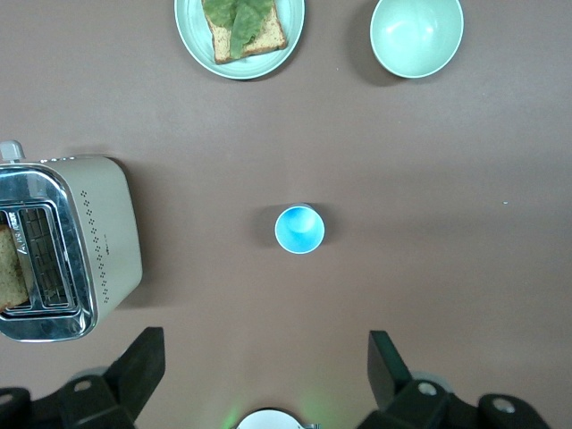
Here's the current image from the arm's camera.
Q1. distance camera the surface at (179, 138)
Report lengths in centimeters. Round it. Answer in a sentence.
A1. The camera depth at the surface at (179, 138) is 59 cm.

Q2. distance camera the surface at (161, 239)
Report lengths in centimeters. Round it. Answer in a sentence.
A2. The camera depth at the surface at (161, 239) is 64 cm.

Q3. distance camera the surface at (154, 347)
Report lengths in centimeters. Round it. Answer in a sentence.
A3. The camera depth at the surface at (154, 347) is 14 cm.

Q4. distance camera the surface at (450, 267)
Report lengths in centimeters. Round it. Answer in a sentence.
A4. The camera depth at the surface at (450, 267) is 64 cm.

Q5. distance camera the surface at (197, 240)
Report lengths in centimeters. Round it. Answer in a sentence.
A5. The camera depth at the surface at (197, 240) is 64 cm.

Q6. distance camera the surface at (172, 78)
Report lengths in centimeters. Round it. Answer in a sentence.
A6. The camera depth at the surface at (172, 78) is 57 cm.

